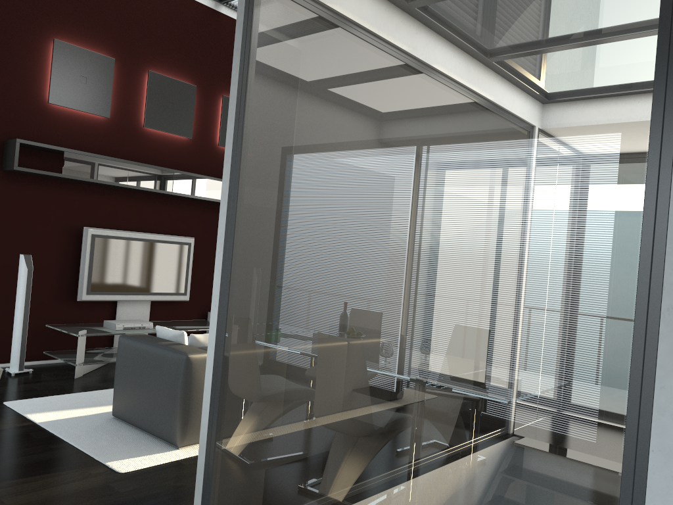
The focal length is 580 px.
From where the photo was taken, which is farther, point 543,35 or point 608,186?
point 543,35

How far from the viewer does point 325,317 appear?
2.19m

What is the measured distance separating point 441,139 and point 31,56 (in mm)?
5590

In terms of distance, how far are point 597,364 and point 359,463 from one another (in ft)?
2.96

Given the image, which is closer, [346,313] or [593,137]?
[593,137]

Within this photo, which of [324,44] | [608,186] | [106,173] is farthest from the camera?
[106,173]

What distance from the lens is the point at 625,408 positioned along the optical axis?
1502 millimetres

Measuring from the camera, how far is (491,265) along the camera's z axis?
5.79 feet

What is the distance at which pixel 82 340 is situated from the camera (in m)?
5.78

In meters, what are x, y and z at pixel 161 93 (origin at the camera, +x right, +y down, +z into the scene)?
(-2.12, -1.93, 7.06)

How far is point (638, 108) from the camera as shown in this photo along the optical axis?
1526mm

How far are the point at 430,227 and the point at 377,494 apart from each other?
3.03ft

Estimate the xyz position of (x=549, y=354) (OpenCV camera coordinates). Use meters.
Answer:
(0.60, 0.29, 1.64)

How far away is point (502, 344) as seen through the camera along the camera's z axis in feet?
5.67

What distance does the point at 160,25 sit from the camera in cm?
705

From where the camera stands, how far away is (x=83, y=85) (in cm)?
634

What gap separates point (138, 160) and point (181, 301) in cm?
186

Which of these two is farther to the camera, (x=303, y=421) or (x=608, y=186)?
(x=303, y=421)

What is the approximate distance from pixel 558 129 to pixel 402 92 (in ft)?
1.90

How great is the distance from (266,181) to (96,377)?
14.0ft

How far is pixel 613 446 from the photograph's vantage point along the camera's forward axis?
1515 millimetres

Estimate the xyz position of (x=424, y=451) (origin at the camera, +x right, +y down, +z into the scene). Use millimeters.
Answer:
(285, 640, 1877)

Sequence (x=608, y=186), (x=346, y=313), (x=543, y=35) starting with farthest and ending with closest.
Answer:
(x=346, y=313), (x=543, y=35), (x=608, y=186)
